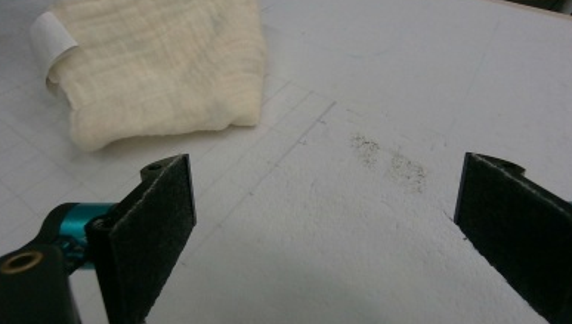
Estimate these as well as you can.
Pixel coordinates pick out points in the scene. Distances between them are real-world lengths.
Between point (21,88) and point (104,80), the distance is 8.2 centimetres.
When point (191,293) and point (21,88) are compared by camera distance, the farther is point (21,88).
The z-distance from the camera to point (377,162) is 18.7 centimetres.
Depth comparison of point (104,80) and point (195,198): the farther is point (104,80).
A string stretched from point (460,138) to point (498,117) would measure 4.0 centimetres.
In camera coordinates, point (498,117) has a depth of 21.4 centimetres.
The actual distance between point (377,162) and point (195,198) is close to 10.4 centimetres.
